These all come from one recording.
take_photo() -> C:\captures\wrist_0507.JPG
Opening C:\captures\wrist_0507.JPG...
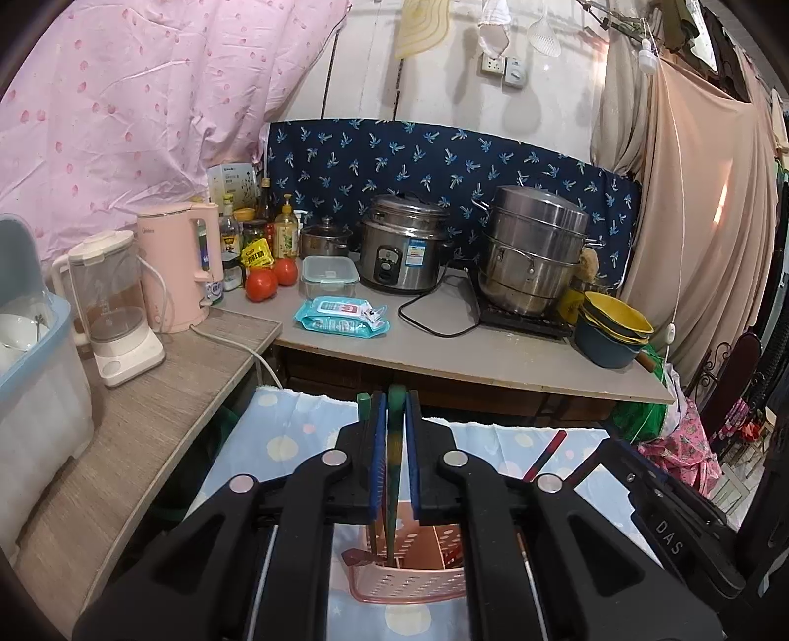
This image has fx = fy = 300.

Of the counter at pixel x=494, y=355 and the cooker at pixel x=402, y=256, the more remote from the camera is the cooker.
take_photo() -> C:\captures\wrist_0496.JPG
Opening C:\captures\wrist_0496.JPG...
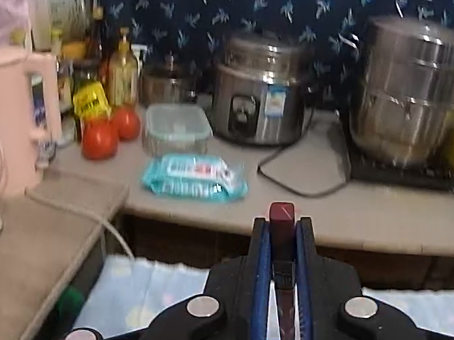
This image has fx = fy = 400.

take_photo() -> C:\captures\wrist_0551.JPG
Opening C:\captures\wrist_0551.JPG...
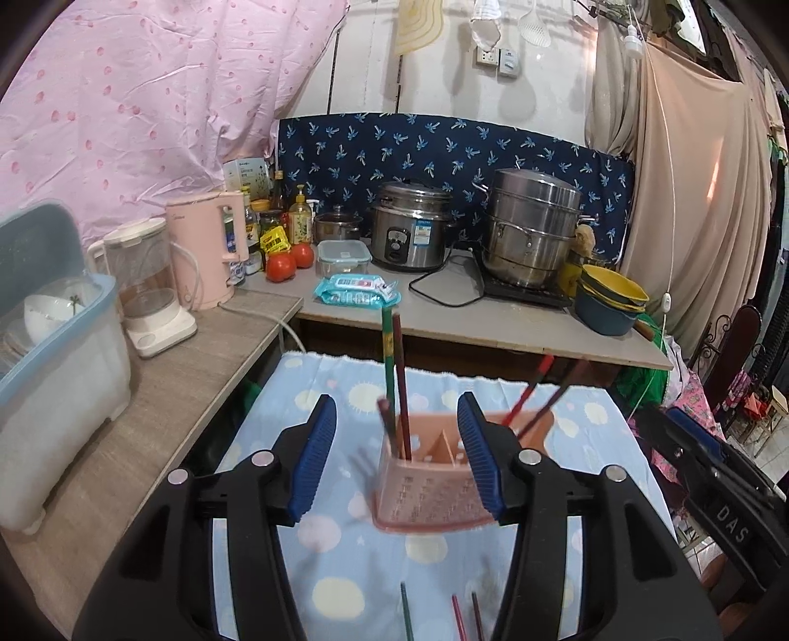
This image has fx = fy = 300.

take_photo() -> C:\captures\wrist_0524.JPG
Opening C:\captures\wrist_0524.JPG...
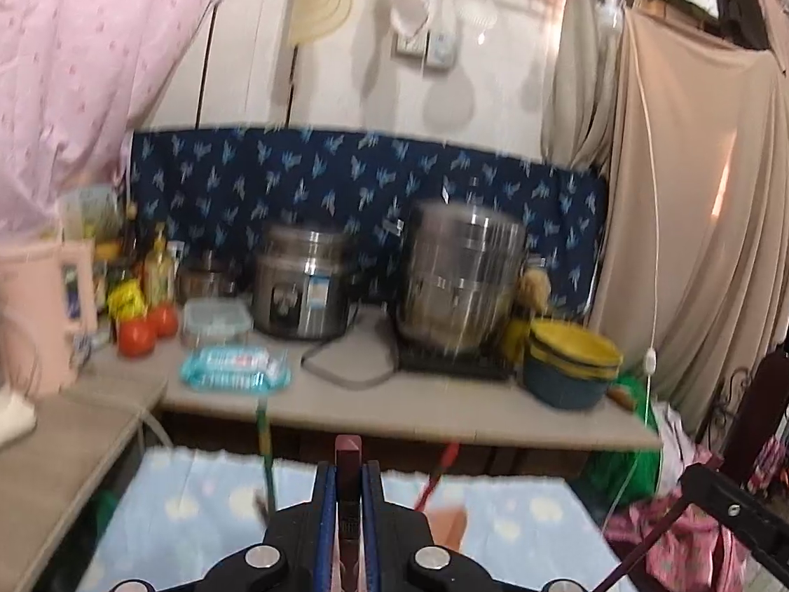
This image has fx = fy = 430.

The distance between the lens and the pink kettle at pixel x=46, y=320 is 57.3 centimeters.
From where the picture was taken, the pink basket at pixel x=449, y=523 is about 39.3 centimeters away.
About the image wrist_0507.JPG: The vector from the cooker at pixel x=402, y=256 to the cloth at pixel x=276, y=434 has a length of 56.2 centimeters.
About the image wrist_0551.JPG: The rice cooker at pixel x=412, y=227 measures 22.5 centimeters across.
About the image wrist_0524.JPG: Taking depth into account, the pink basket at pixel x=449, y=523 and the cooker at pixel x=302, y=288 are 67.7 centimeters apart.
